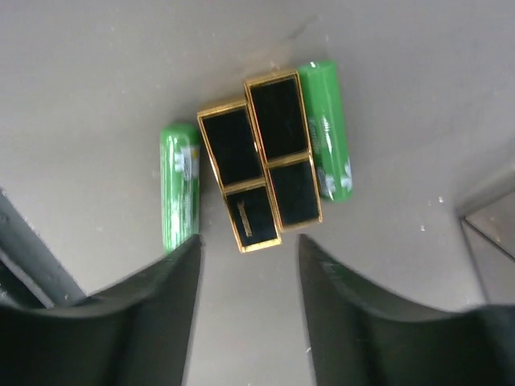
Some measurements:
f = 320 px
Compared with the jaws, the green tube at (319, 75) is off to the right.
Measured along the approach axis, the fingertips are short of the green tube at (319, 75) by 45 millimeters.
